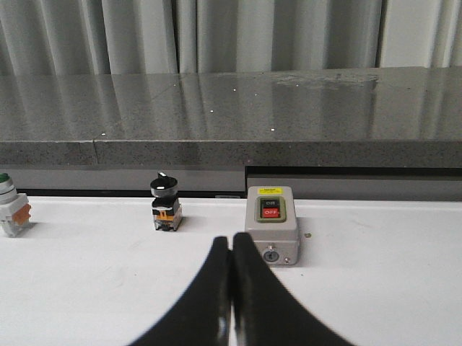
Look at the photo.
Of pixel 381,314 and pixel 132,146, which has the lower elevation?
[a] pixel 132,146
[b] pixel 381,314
b
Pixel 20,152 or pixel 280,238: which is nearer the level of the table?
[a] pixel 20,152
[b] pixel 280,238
b
